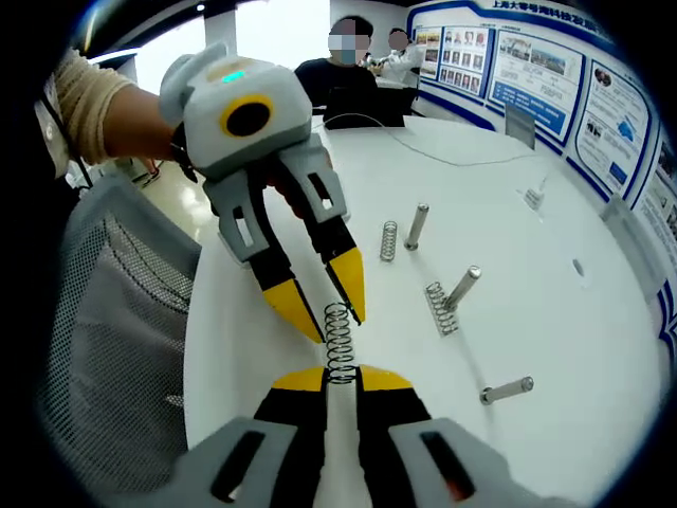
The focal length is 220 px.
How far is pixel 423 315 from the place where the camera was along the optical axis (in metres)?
0.195

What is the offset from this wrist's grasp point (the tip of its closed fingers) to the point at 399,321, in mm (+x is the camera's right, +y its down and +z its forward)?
(47, -7, 67)

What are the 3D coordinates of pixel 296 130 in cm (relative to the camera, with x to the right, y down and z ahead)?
(-2.8, -8.0, 11.8)

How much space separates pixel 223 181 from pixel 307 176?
56 millimetres

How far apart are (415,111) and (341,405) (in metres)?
4.670

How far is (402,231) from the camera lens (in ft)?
0.871

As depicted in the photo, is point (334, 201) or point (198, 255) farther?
point (198, 255)

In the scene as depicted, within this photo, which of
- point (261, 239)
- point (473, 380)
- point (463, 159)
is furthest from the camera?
point (463, 159)

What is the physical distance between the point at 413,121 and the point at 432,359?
0.706 meters

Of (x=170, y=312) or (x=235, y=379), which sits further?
(x=170, y=312)

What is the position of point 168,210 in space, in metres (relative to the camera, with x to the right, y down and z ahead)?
(-1.641, -0.479, 1.591)

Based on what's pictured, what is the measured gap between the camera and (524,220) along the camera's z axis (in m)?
0.298

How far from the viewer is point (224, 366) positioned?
0.523ft

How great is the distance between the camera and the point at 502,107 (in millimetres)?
1572

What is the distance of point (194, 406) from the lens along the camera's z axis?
0.131 meters

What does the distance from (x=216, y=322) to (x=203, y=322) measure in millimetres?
16

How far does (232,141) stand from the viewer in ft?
0.317

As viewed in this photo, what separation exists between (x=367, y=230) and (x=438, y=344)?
152 millimetres

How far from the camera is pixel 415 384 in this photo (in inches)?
6.14

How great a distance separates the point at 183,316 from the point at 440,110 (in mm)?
3956

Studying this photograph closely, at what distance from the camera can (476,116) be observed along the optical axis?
2.055 meters

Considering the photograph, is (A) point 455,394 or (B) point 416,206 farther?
(B) point 416,206

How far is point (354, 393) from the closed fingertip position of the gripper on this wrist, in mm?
50

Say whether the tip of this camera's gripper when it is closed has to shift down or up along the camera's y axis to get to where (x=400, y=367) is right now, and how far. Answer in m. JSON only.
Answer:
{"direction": "down", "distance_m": 0.027}

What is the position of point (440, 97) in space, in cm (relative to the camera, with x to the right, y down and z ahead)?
(156.2, -260.7, 260.6)

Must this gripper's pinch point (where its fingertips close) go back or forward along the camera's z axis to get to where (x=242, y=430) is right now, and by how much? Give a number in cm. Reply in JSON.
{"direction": "back", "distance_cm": 8.0}

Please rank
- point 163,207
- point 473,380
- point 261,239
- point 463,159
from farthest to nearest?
point 163,207 > point 463,159 > point 473,380 > point 261,239
